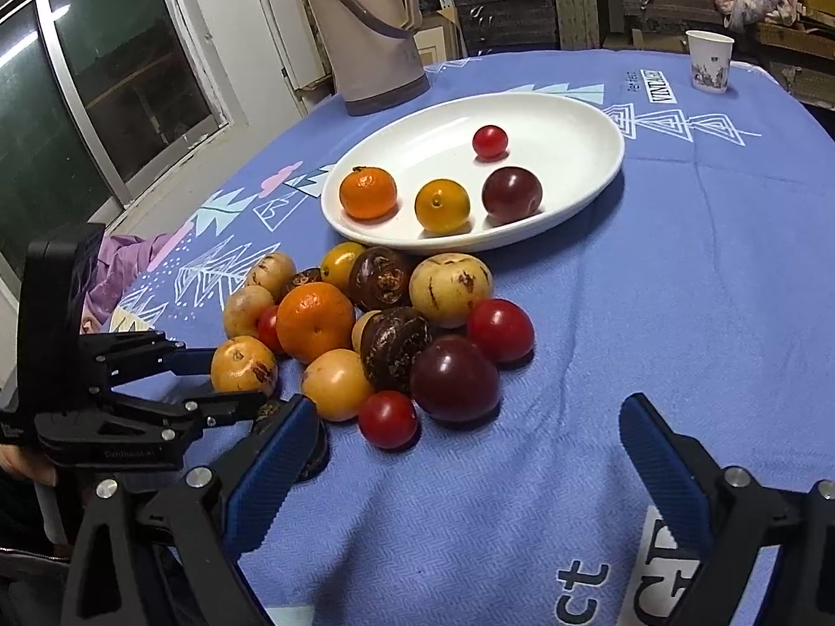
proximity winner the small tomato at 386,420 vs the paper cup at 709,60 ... small tomato
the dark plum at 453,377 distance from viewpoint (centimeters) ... 15.1
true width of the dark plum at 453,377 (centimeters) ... 4.0
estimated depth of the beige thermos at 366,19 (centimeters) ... 44.0
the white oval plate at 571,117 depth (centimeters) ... 32.5
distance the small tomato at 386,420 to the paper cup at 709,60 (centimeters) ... 55.4
